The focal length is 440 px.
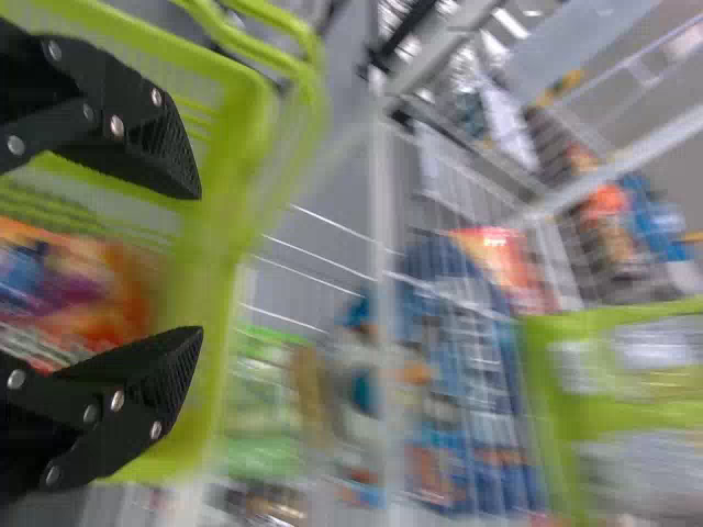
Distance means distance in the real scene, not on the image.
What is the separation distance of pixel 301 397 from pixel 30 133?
1.438 ft

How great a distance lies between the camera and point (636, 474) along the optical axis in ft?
0.89

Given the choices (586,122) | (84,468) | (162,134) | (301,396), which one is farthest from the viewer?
(586,122)

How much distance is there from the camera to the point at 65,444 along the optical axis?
107mm

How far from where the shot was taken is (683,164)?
1.77 meters

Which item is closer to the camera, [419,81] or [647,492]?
[647,492]

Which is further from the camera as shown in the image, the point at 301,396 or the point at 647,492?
the point at 301,396

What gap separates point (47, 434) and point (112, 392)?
0.053 ft

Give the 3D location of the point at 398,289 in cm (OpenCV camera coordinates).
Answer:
(4.4, 3.0, 45.4)

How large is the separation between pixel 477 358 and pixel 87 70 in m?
0.37

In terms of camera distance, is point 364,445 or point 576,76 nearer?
point 364,445

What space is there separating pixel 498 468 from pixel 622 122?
1.86 metres

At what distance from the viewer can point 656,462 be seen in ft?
0.88

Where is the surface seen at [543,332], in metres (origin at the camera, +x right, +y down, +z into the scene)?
(0.147, 0.056, 0.341)

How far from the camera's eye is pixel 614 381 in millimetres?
299

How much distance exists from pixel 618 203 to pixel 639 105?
0.77 meters

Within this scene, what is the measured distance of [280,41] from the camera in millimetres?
1876

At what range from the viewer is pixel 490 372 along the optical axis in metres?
0.39

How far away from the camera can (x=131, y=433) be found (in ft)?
0.40

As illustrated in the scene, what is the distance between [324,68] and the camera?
2.25 meters

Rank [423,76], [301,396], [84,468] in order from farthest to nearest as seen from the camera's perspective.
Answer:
[301,396] → [423,76] → [84,468]

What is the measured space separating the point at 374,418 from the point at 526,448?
140mm

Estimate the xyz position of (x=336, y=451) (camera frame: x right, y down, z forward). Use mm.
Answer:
(-20, 193, 435)
